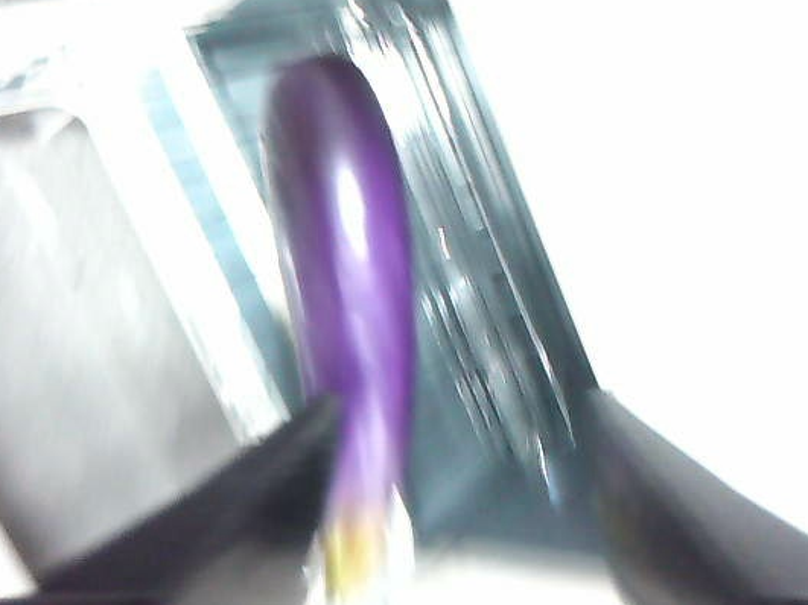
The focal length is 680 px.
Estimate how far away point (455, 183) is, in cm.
34.1
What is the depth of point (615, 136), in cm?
16.5
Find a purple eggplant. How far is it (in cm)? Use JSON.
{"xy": [338, 210], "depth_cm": 17.5}
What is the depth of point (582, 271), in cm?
18.3
